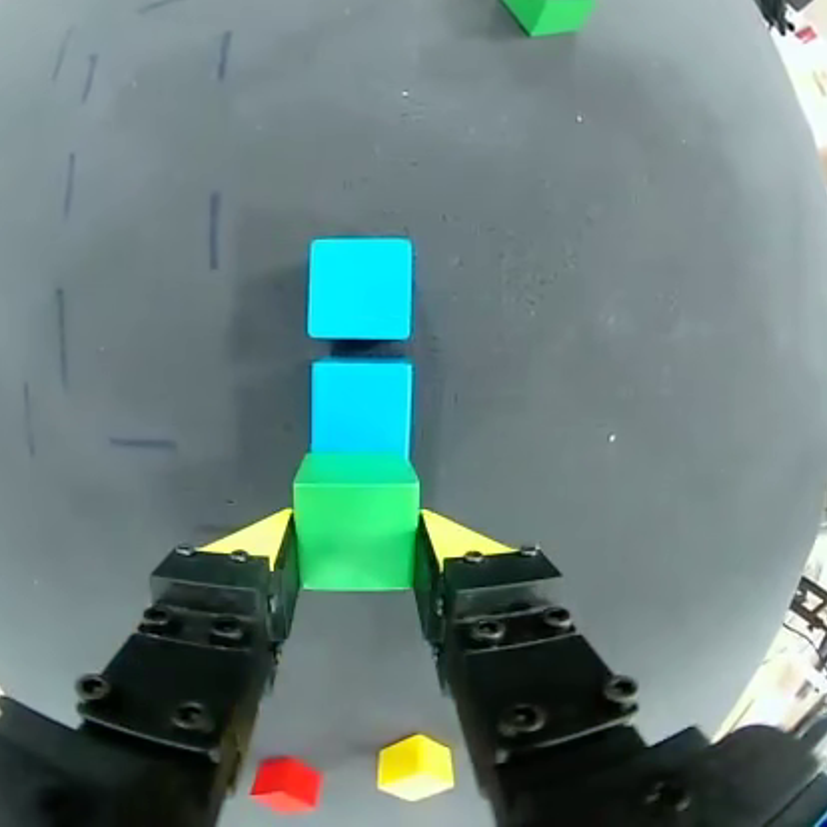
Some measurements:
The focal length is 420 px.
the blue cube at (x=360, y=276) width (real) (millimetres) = 29
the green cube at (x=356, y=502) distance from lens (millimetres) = 95
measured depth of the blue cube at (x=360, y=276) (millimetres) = 121
